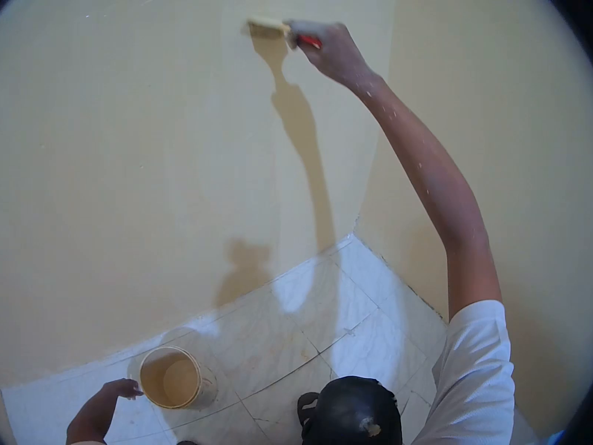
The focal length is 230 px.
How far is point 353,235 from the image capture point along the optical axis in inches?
40.85

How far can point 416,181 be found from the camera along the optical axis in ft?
0.902

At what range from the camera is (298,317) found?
74.2cm

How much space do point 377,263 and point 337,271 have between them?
19.0 centimetres

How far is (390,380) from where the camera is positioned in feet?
1.908

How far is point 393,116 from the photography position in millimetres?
253

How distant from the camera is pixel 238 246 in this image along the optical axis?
2.108ft

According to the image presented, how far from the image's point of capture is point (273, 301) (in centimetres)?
78.3

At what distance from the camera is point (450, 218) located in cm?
23.9

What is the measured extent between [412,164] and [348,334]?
0.635 m

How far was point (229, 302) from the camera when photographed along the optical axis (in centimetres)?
76.1

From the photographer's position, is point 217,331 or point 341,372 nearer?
point 341,372

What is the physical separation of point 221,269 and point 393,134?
58.9cm

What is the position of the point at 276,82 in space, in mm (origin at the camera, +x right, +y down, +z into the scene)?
(-35, -283, 399)

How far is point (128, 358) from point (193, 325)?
30.6 centimetres

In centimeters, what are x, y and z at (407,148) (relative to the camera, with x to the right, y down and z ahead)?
(14.5, -9.5, 26.1)

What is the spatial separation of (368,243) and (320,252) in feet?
0.766

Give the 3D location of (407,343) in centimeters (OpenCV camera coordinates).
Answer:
(41.8, 44.1, 68.7)

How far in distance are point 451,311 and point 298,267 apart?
73.0 cm
